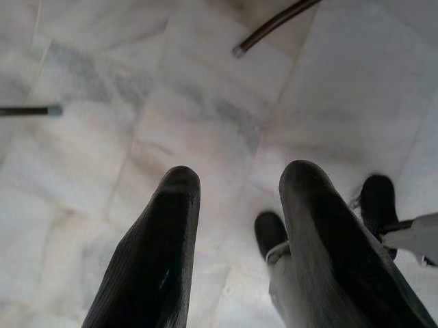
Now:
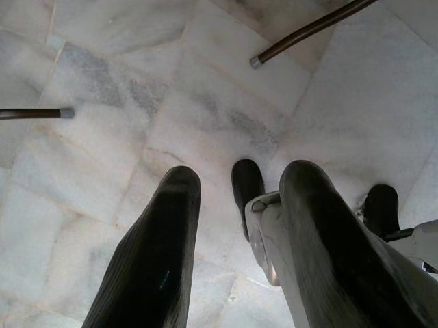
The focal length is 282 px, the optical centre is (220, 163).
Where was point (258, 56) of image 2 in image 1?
[240, 45]
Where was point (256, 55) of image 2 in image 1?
[238, 45]
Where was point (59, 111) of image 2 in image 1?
[46, 109]
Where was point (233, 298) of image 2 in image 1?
[227, 290]
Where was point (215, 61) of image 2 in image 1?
[198, 52]
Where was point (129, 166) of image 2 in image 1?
[117, 160]
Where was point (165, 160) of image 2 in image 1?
[154, 153]
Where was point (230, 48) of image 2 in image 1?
[212, 39]
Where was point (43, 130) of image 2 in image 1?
[31, 129]
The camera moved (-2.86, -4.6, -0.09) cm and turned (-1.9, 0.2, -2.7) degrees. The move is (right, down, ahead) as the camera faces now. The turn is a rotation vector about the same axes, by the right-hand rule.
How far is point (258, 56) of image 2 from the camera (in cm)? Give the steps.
In image 1: (240, 45)
Lens distortion: small
Corrected for the turn = (240, 45) rotated by (1.9, -0.2, 2.7) degrees = (245, 35)
Parallax in y = 35 - 56 = -21 px
Pixels from centre = 35 - 163 = -128 px
Depth = (focal length × move down - pixels from centre × move ahead) / parallax = (282 × (-4.6) - (-128) × (-0.09)) / (-21) = (-1297.2 - 11.52) / (-21) = -1308.72 / (-21) = 62.3 cm
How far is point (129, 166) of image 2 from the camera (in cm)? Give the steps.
In image 1: (117, 160)
Lens distortion: small
Corrected for the turn = (117, 160) rotated by (1.9, -0.2, 2.7) degrees = (116, 146)
Parallax in y = 146 - 166 = -20 px
Pixels from centre = 146 - 163 = -17 px
Depth = (focal length × move down - pixels from centre × move ahead) / parallax = (282 × (-4.6) - (-17) × (-0.09)) / (-20) = (-1297.2 - 1.53) / (-20) = -1298.73 / (-20) = 64.9 cm
